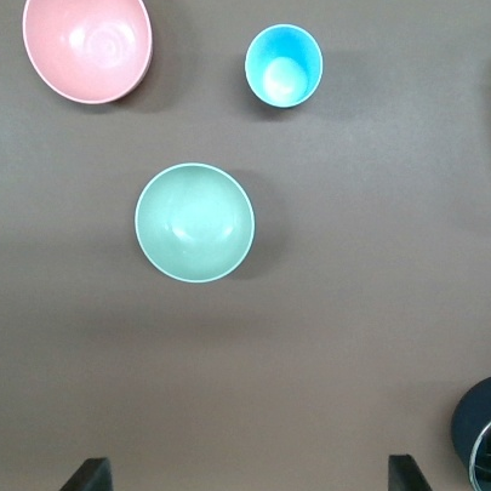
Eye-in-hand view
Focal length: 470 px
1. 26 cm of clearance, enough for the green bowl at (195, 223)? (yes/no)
yes
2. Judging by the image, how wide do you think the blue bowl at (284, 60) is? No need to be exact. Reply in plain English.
Just about 8 cm.
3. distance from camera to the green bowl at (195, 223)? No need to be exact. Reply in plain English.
Close to 57 cm.
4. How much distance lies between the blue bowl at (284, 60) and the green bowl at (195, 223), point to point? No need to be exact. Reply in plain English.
21 cm or so.
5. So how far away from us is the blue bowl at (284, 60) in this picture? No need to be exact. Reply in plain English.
The blue bowl at (284, 60) sits about 53 cm away.
